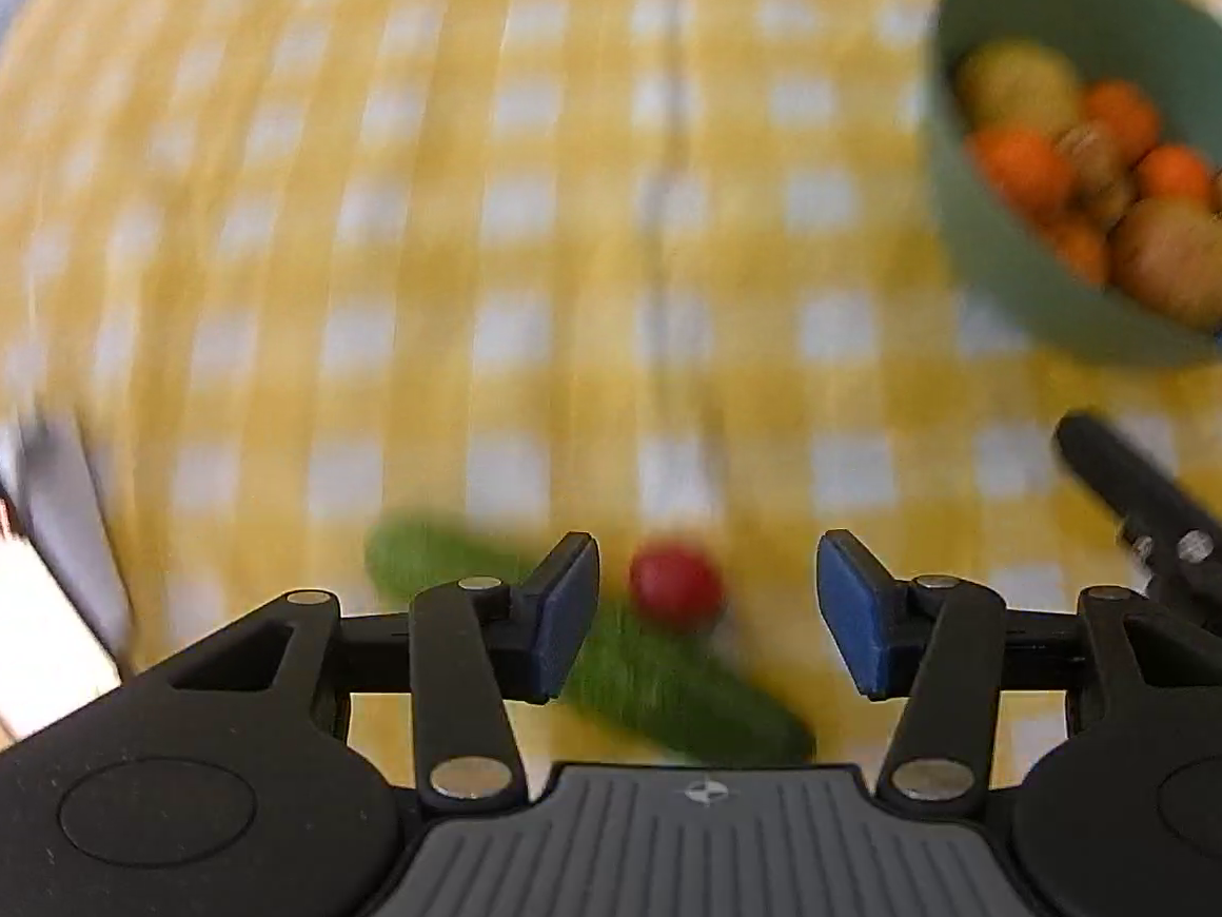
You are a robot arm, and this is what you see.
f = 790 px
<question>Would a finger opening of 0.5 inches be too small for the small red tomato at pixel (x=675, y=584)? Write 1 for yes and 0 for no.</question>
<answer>1</answer>
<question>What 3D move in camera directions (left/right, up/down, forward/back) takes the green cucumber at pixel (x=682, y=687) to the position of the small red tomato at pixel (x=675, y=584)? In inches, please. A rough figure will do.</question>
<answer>Left: 0 inches / up: 1 inch / forward: 1 inch.</answer>
